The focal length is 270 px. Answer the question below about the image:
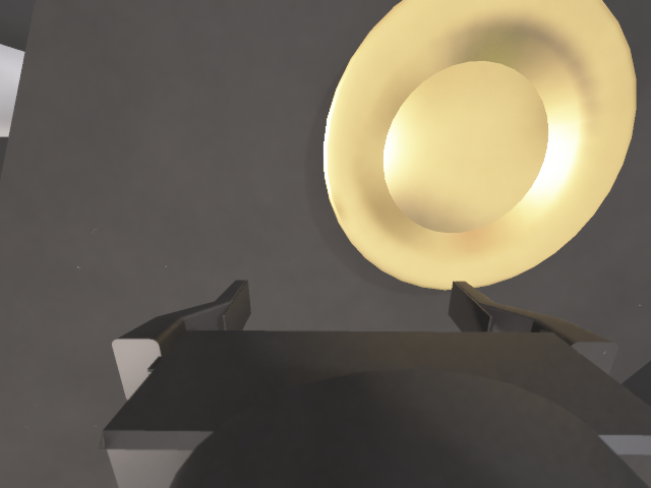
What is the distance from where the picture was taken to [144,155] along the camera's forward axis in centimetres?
23.0

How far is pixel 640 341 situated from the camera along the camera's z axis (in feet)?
0.971

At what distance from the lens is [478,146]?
0.224 m

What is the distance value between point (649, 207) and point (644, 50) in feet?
0.432

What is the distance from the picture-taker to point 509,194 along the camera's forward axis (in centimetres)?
23.8

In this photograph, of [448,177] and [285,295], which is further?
[285,295]

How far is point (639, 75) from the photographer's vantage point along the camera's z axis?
0.211 meters

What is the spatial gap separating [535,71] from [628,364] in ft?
1.110

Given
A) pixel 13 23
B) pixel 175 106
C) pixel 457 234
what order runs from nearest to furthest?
pixel 175 106, pixel 457 234, pixel 13 23

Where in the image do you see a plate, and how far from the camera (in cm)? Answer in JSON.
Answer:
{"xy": [478, 135], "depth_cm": 22.1}

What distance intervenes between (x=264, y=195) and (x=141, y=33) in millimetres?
145

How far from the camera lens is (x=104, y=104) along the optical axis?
0.217 metres

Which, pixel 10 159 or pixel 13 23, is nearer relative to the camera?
pixel 10 159

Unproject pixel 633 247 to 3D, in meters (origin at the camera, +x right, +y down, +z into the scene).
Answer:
(0.293, 0.003, 0.259)

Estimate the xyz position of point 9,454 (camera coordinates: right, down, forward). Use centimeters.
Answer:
(-41.2, 27.5, 35.5)

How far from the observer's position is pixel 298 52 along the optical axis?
0.673 feet

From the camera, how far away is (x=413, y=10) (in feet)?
0.596

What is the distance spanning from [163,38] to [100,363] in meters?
0.332
